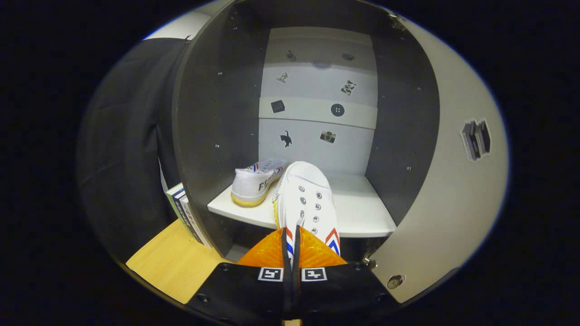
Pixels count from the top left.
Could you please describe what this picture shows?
The picture shows a fisheye view from a gripper with orange fingers in front of a dark-sided cabinet, with a pair of white shoes at its pale shelf and small dark stickers on its back panel.

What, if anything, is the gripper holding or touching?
The gripper appears to be holding a white shoe with red and blue stripes.

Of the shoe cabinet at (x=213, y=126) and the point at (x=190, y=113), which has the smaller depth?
The point at (x=190, y=113)

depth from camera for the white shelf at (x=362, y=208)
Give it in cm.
25.3 centimetres

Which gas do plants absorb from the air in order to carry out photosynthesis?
Plants absorb carbon dioxide for photosynthesis.

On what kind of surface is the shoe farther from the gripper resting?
It is resting on a white shelf inside a cabinet.

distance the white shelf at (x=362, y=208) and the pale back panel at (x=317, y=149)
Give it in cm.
22.8 centimetres

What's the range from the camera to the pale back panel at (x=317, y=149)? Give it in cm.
41.2 centimetres

